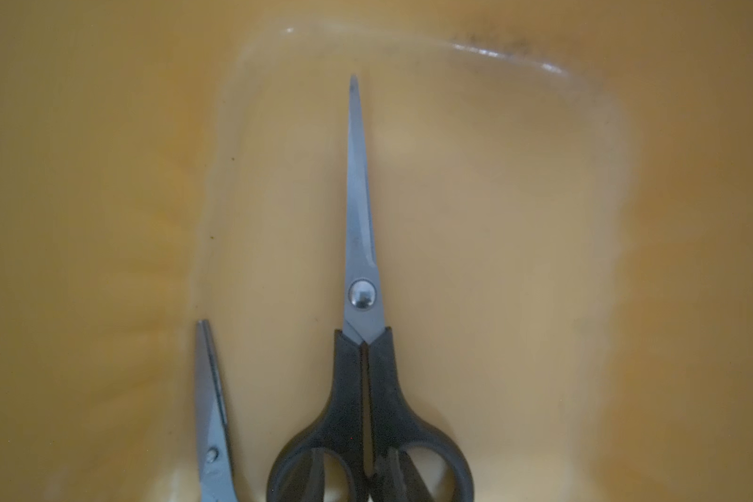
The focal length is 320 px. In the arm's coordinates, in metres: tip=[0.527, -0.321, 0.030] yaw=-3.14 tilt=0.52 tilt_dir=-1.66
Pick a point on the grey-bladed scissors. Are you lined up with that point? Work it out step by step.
Grey-bladed scissors: pixel (214, 456)
Where the gripper would land: (361, 455)
Offset right in the image ≈ -0.045 m
Offset up in the image ≈ 0.000 m
Image right, in the arm's axes = (cos(yaw), sin(yaw)) = (cos(-3.14), sin(-3.14)) = (-1.000, -0.002)
Image up, in the arm's axes = (-sin(yaw), cos(yaw)) = (0.002, -1.000)
Move = offset right × image right + offset up × image up = -0.045 × (-1.000, -0.002) + 0.000 × (0.002, -1.000) = (0.045, 0.000) m
Target = tip + move = (0.527, -0.321) + (0.045, 0.000) = (0.572, -0.321) m
Distance to move = √(0.045² + 0.000²) = 0.045 m
Lined up (within 0.02 m)? 0.045 ≥ 0.02, so no
